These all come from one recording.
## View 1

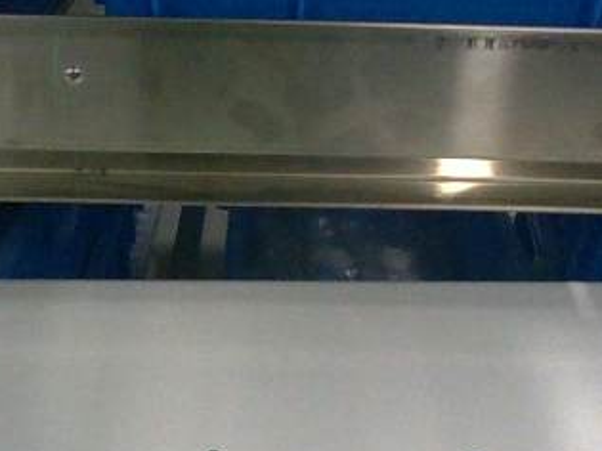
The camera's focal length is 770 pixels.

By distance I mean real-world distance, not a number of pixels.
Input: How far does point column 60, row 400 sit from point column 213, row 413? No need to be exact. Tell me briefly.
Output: 8 cm or so.
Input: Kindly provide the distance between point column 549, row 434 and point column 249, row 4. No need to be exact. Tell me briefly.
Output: Close to 27 cm.
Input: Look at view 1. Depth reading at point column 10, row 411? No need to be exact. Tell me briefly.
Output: It's about 40 cm away.
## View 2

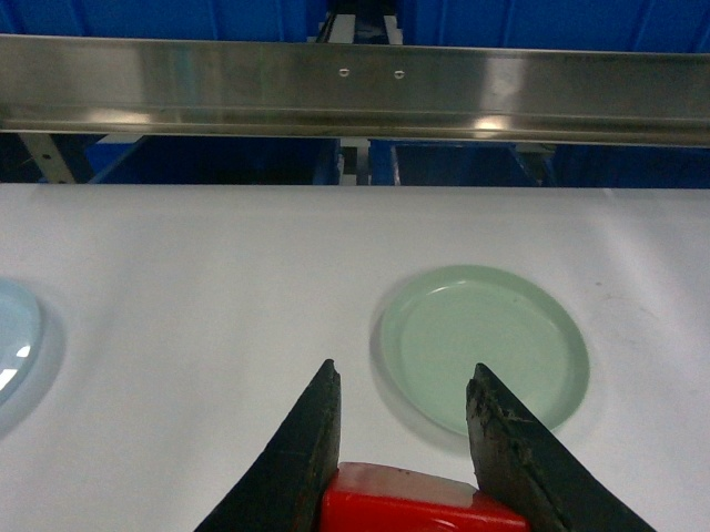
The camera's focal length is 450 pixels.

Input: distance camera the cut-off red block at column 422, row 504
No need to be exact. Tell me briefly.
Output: I'd say 7 cm.
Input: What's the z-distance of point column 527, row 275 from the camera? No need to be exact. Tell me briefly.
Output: I'd say 48 cm.
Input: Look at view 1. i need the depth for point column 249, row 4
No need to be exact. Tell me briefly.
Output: About 36 cm.
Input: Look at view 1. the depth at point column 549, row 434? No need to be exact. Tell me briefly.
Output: Looks like 41 cm.
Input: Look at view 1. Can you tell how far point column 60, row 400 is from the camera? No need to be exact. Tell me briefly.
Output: Depth: 40 cm.
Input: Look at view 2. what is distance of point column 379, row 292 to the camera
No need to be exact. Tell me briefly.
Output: Estimated at 45 cm.
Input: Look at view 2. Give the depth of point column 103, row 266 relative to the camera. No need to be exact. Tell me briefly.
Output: It's roughly 47 cm from the lens.
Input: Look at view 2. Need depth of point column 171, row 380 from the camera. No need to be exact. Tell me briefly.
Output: 38 cm.
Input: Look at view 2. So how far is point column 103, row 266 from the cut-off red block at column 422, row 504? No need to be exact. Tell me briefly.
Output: About 49 cm, straight-line.
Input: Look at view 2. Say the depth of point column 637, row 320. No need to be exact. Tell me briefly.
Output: It's about 44 cm away.
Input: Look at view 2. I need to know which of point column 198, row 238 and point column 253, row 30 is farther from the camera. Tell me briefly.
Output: The more distant is point column 198, row 238.
